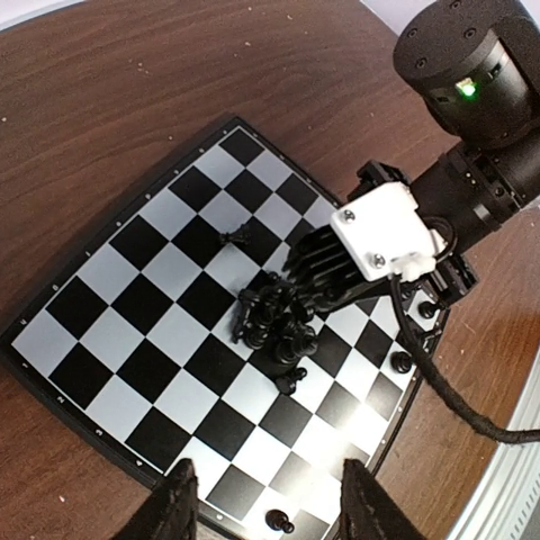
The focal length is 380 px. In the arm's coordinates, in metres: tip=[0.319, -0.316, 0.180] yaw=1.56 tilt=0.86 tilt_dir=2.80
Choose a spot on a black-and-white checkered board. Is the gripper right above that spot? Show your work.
Black-and-white checkered board: pixel (125, 343)
Where the gripper would land: (187, 443)
Gap right in the picture ≈ -0.045 m
Gap up in the picture ≈ 0.061 m
Picture right, in the arm's axes = (cos(yaw), sin(yaw)) = (cos(1.56), sin(1.56)) = (0.011, 1.000)
Picture up, in the arm's axes = (-sin(yaw), cos(yaw)) = (-1.000, 0.011)
Move = gap right × picture right + gap up × picture up = -0.045 × (0.011, 1.000) + 0.061 × (-1.000, 0.011) = (-0.061, -0.044) m
Target = tip + move = (0.319, -0.316) + (-0.061, -0.044) = (0.258, -0.360) m
Length of the move = √((-0.061)² + (-0.044)²) = 0.075 m
Lined up (within 0.02 m)? 0.075 ≥ 0.02, so no
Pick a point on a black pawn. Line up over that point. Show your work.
Black pawn: pixel (277, 520)
Where the gripper would land: (187, 443)
Gap right in the picture ≈ 0.064 m
Gap up in the picture ≈ -0.056 m
Picture right, in the arm's axes = (cos(yaw), sin(yaw)) = (cos(1.56), sin(1.56)) = (0.011, 1.000)
Picture up, in the arm's axes = (-sin(yaw), cos(yaw)) = (-1.000, 0.011)
Move = gap right × picture right + gap up × picture up = 0.064 × (0.011, 1.000) + (-0.056) × (-1.000, 0.011) = (0.057, 0.063) m
Target = tip + move = (0.319, -0.316) + (0.057, 0.063) = (0.376, -0.253) m
Length of the move = √(0.057² + 0.063²) = 0.085 m
Lined up already (within 0.02 m)? 0.085 ≥ 0.02, so no
